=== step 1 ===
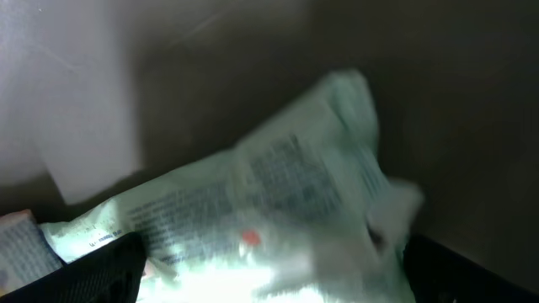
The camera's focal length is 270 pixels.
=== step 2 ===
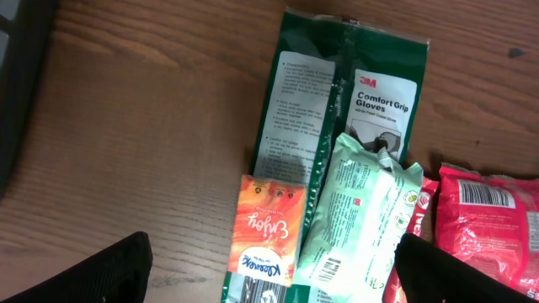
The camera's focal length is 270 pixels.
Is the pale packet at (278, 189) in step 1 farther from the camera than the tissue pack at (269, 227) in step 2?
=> Nope.
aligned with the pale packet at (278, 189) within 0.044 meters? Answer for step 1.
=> Yep.
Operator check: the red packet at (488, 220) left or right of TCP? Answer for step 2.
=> right
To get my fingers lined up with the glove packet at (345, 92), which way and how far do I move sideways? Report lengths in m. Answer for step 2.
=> 0.066 right
